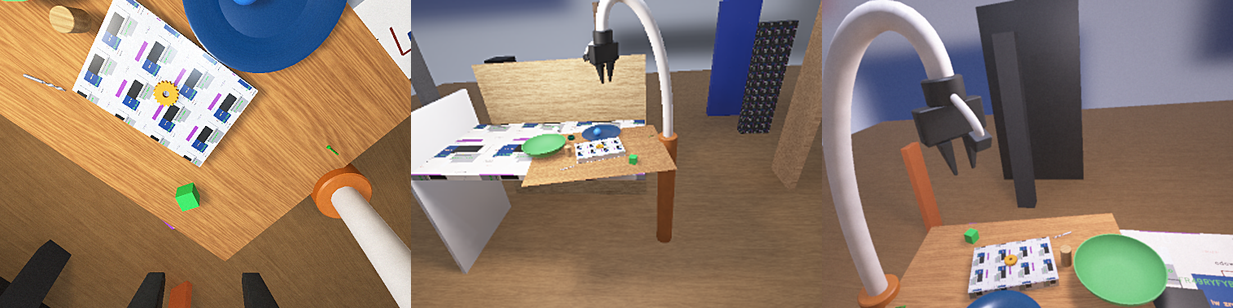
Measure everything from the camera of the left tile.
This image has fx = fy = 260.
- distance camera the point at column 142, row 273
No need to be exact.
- 150 cm
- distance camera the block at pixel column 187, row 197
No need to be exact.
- 41 cm
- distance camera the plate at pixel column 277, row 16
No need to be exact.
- 32 cm
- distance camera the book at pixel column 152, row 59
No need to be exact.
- 33 cm
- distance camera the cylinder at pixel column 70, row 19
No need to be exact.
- 29 cm
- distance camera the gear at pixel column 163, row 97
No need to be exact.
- 34 cm
